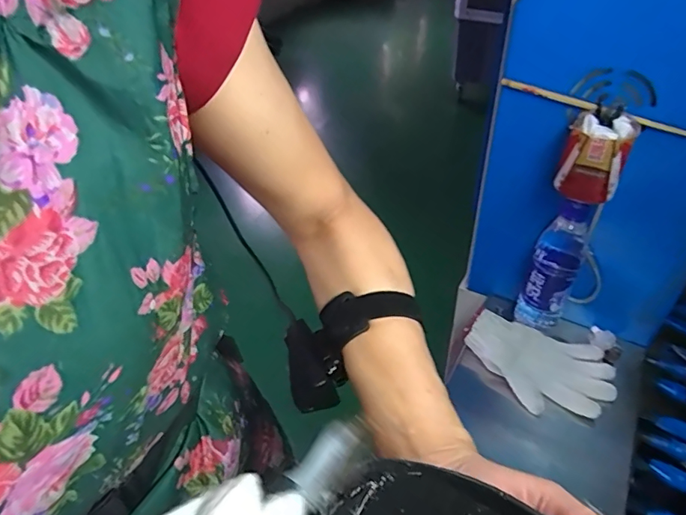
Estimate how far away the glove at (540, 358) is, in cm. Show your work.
Edges: (464, 342), (617, 393)
Physical size ~ 22.5 cm
Size in pixels = sqrt((617 - 464)**2 + (393 - 342)**2) = 161 px
Focal length ~ 470 px
Distance from the camera = focal length * physical size / size in pixels = 470 * 22.5 / 161 = 65.7 cm
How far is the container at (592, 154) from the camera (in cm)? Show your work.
Edges: (617, 107), (577, 202)
Physical size ~ 11.9 cm
Size in pixels = sqrt((617 - 577)**2 + (202 - 107)**2) = 103 px
Distance from the camera = focal length * physical size / size in pixels = 470 * 11.9 / 103 = 54.3 cm
